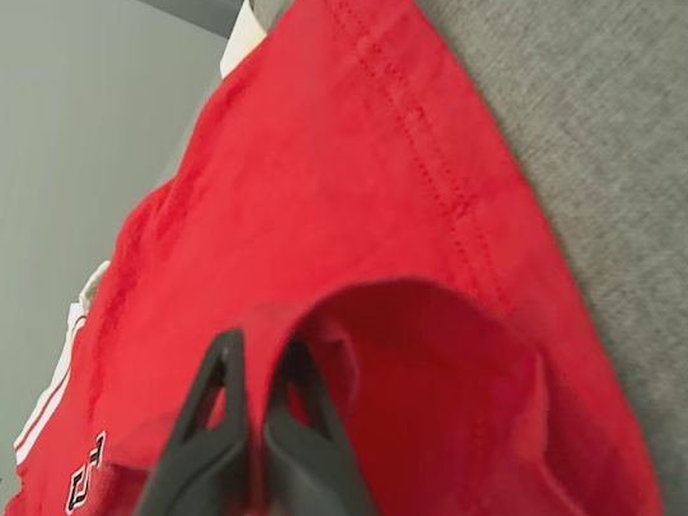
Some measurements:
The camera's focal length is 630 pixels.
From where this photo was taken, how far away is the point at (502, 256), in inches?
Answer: 5 in
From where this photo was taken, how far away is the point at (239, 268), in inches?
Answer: 8 in
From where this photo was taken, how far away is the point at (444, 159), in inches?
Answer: 6 in
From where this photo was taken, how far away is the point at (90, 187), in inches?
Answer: 26 in
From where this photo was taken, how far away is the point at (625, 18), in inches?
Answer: 5 in
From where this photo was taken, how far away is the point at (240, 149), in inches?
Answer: 9 in
